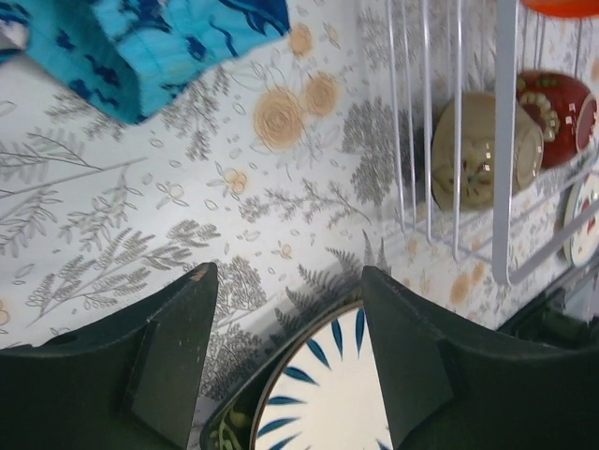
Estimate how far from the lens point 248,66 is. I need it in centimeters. 22.8 centimeters
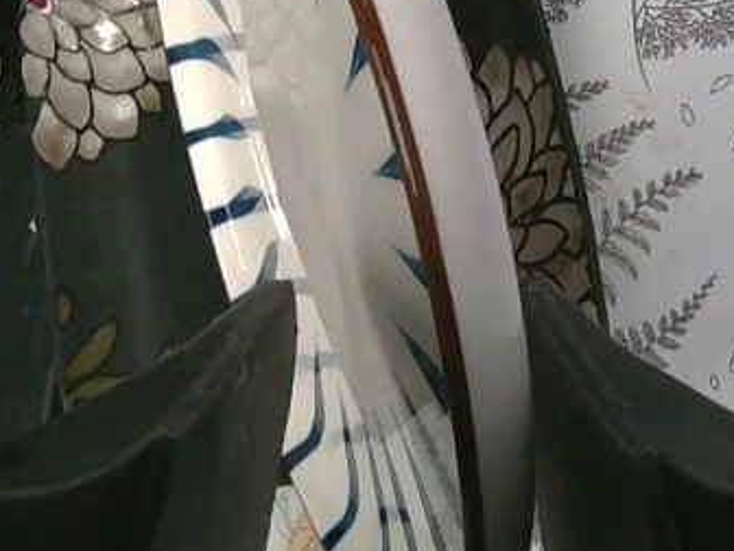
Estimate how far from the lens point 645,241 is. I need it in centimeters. 23.7 centimeters
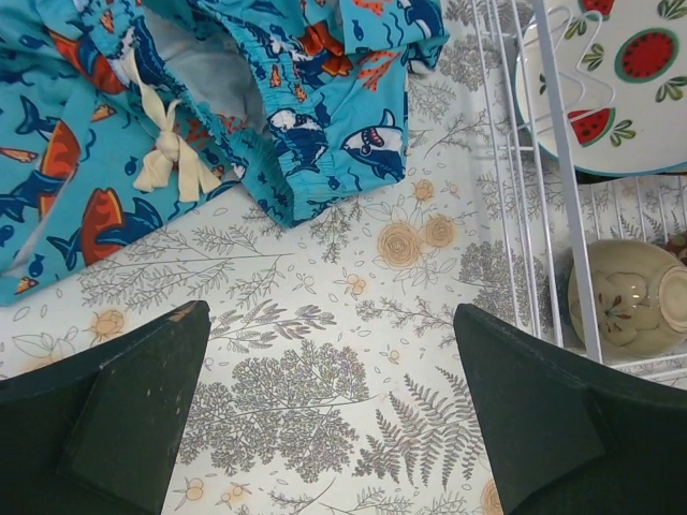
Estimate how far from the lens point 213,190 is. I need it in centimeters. 32.2 centimeters
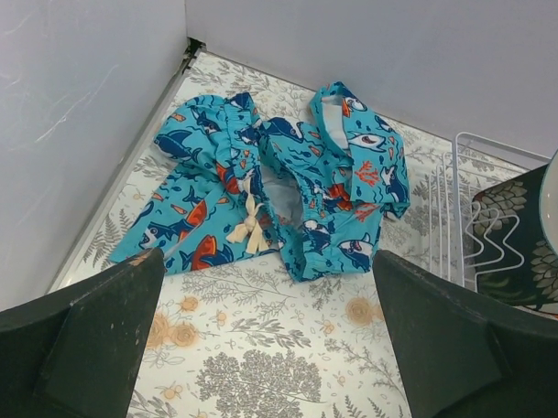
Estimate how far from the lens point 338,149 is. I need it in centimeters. 54.7 centimeters
